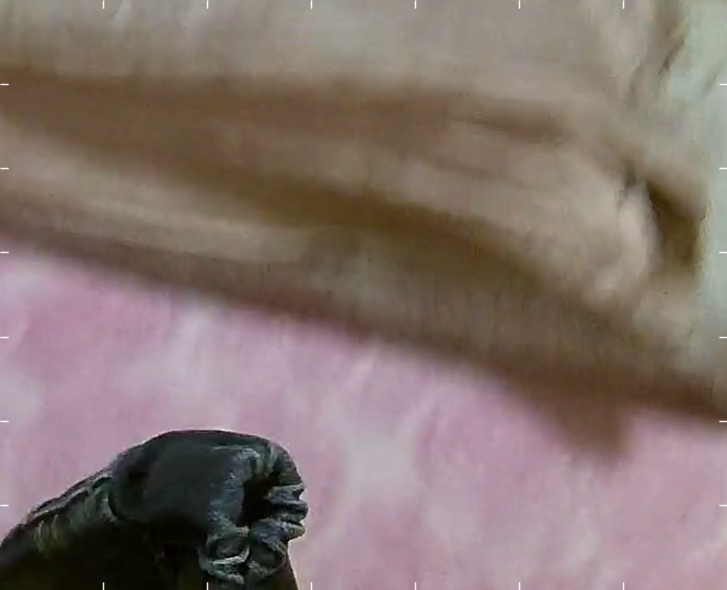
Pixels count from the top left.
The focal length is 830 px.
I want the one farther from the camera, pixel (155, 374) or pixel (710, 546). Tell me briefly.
Looks like pixel (155, 374).

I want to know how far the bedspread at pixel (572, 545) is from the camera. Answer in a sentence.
It's about 50.6 cm away.

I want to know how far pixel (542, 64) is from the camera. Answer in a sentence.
It's about 49.4 cm away.

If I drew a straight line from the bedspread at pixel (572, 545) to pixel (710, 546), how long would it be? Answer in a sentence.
They're about 9.9 cm apart.

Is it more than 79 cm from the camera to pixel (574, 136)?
No.

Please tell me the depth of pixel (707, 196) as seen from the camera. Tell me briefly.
49.1 cm from the camera.

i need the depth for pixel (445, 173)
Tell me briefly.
Somewhere near 53.4 cm.

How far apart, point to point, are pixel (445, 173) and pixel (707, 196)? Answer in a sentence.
That's roughly 16.8 cm.

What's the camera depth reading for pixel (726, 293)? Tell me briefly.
54.9 cm from the camera.

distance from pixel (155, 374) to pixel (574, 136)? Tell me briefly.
Around 33.2 cm.

